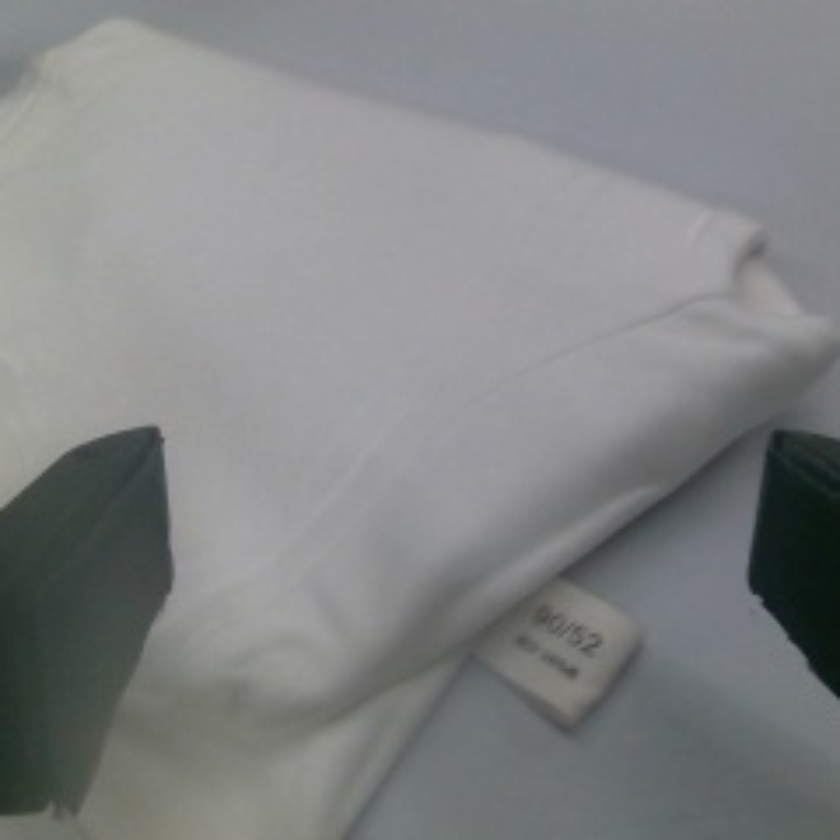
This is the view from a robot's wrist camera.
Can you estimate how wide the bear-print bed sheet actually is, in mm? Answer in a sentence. I'd need a view that shows the bear-print bed sheet, and this one doesn't.
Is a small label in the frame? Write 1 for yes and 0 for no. 1
